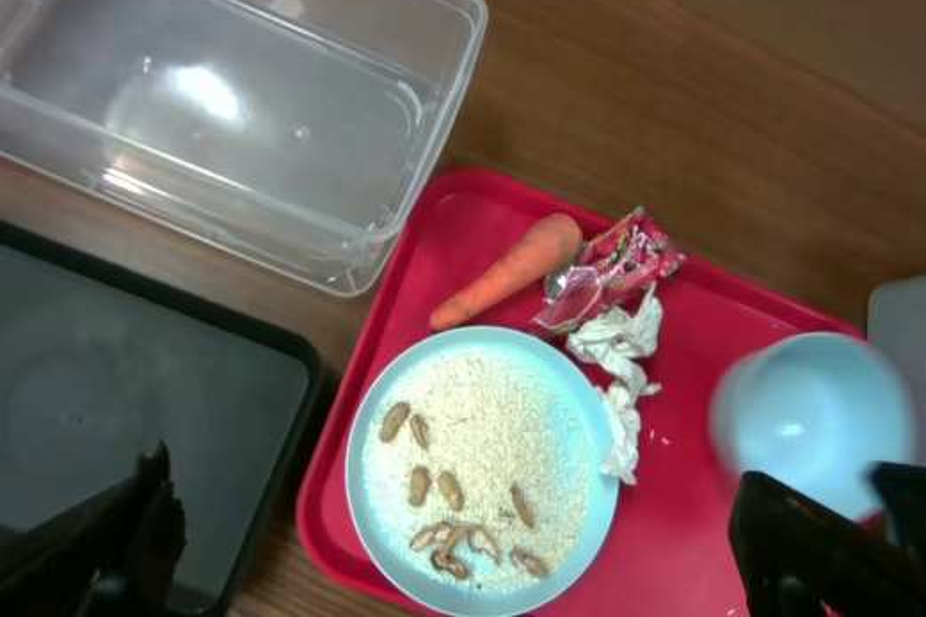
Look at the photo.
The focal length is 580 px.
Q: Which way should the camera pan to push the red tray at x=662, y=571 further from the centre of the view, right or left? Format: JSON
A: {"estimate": "left"}
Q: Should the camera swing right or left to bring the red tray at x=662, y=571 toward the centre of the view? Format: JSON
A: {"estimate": "right"}
